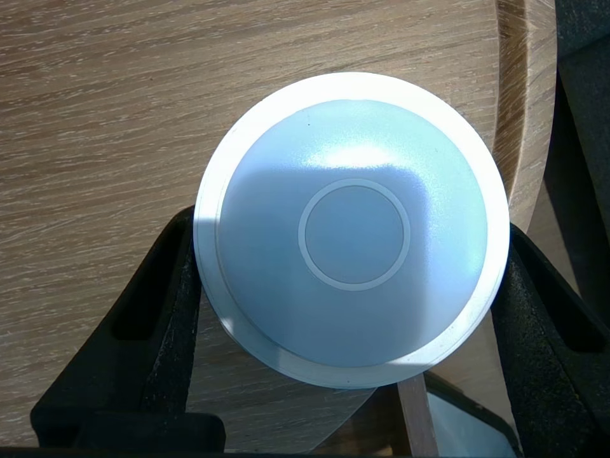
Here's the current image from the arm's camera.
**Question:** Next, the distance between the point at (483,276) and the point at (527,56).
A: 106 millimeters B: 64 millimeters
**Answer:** A

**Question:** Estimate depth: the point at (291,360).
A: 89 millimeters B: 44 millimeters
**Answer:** A

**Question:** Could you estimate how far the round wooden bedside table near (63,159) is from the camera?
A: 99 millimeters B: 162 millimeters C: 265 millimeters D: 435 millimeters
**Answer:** B

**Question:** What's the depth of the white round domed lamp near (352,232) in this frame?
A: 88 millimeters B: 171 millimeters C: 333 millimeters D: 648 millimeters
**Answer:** A

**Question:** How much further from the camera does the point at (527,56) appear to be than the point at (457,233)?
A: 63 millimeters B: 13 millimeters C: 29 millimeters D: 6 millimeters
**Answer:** A

